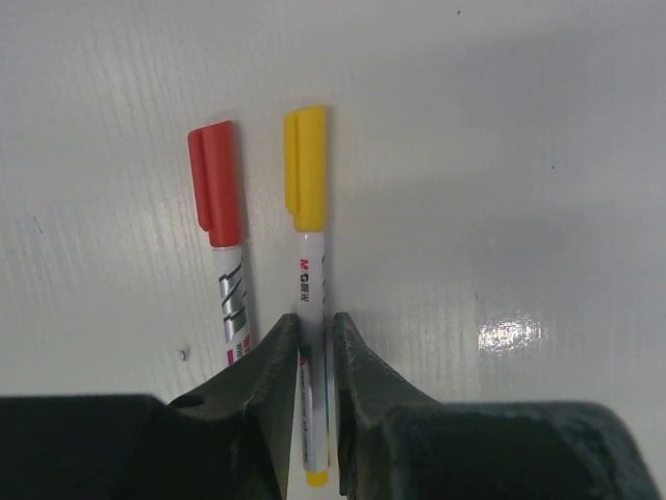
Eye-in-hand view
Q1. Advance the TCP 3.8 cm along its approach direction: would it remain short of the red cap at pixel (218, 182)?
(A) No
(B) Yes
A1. A

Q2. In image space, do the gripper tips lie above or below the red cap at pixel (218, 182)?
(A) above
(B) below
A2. B

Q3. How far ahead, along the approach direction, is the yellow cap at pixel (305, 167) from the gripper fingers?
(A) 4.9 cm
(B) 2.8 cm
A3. B

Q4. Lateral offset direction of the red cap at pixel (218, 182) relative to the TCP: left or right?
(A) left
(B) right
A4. A

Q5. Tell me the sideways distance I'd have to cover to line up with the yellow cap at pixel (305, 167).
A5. 0.2 cm left

